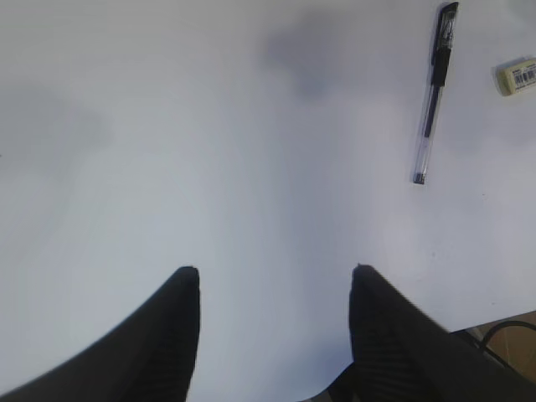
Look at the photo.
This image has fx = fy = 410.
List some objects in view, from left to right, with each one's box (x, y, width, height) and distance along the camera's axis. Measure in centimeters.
black pen: [414, 3, 45, 181], 34.1 cm
small beige box: [497, 59, 39, 37], 34.7 cm

